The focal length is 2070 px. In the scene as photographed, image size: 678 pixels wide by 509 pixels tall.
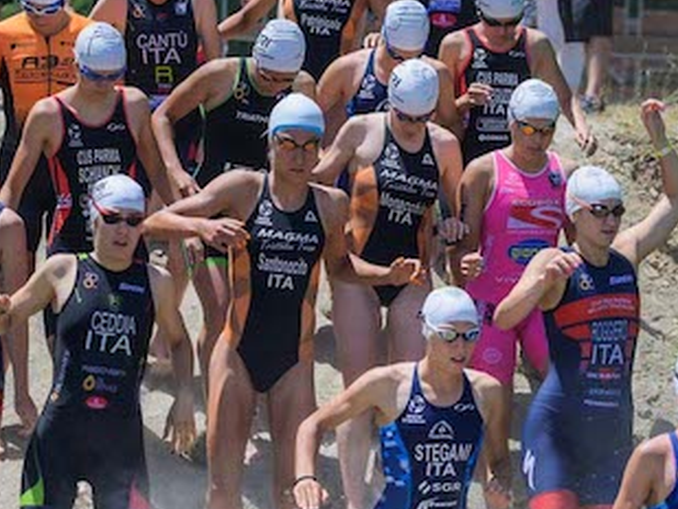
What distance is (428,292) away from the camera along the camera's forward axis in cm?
1044

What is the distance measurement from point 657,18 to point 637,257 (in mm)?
11943

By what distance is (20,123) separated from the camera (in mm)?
11167

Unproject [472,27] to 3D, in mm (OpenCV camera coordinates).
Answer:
(755, -1282, 11712)

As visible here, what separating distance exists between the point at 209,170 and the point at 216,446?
6.04 ft

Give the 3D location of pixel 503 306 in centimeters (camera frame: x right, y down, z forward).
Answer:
(79, 25, 1002)

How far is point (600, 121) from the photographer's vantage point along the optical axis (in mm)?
14752

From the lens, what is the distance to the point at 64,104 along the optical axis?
10548 mm

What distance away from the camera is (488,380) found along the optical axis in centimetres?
959

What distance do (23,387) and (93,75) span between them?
5.56 ft

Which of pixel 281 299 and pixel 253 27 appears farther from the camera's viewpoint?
pixel 253 27

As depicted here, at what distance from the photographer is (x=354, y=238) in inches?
415

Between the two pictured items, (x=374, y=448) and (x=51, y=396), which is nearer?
(x=51, y=396)

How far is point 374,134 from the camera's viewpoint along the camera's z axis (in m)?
10.6

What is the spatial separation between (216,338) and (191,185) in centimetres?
82

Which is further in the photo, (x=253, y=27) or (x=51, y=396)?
(x=253, y=27)

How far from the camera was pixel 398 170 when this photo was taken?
414 inches

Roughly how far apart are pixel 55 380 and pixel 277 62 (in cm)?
231

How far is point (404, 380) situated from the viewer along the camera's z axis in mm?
9442

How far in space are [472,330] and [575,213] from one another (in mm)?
1065

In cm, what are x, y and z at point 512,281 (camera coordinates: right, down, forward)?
(88, 14, 1055)
